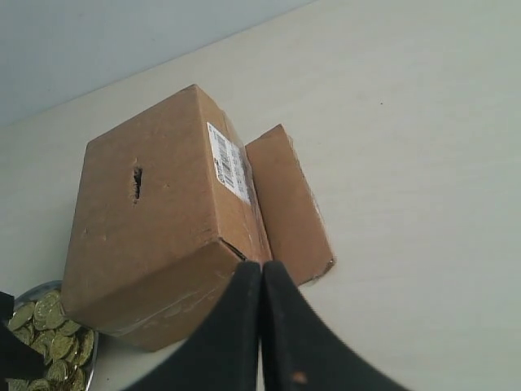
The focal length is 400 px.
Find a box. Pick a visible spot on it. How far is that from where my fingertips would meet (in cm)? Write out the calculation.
Where the fingertips would meet: at (257, 287), depth ≈ 12.0 cm
Box: at (168, 216), depth ≈ 29.3 cm
Forward = object depth - fingertip depth = 29.3 - 12.0 = 17.3 cm
Right of the fingertips ≈ -6.5 cm
Down from the fingertips ≈ -0.6 cm
Total distance = sqrt(forward^2 + right^2 + down^2) = sqrt(17.3^2 + (-6.5)^2 + (-0.6)^2) = 18.5 cm
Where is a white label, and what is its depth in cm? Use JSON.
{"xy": [226, 156], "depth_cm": 34.7}
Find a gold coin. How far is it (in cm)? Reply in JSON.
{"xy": [62, 344], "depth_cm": 39.7}
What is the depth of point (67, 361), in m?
0.384
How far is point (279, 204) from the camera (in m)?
0.380
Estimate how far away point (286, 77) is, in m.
0.508
